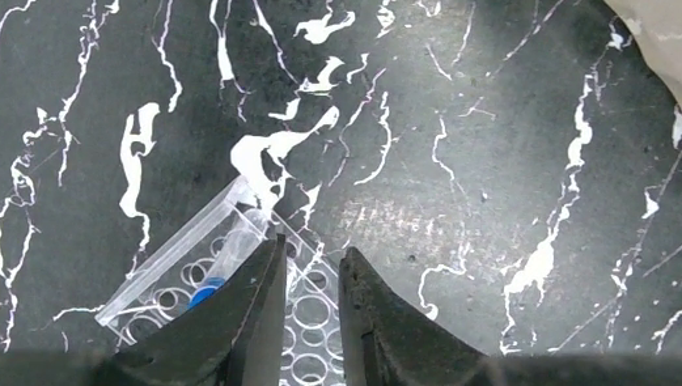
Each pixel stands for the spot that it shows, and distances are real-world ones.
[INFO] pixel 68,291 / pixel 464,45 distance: 20.5 centimetres
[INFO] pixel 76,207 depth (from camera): 24.3 centimetres
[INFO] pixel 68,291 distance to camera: 25.7 centimetres
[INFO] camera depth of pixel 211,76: 22.4 centimetres
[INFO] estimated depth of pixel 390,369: 7.0 centimetres
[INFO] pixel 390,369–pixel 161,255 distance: 19.8 centimetres
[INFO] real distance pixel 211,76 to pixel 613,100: 15.9 centimetres
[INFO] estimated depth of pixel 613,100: 22.5 centimetres
